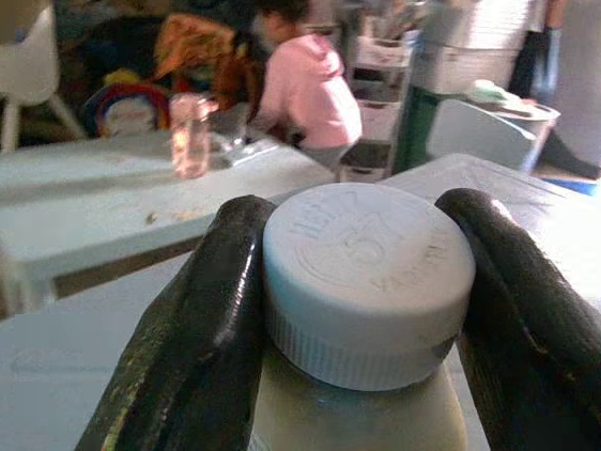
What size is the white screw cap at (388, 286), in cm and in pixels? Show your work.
Physical size ≈ 3.3 cm
Endpoints: (266, 286), (471, 286)
Size in pixels = 471 − 266 = 205 px
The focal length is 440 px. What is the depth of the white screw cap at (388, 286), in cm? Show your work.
Distance = focal length × physical size / size in pixels = 440 × 3.3 / 205 = 7.1 cm
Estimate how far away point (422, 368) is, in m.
0.070
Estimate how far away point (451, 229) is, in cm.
7.9
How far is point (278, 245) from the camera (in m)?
0.072
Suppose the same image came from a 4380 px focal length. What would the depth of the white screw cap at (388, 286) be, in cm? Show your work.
Distance = focal length × physical size / size in pixels = 4380 × 3.3 / 205 = 70.5 cm
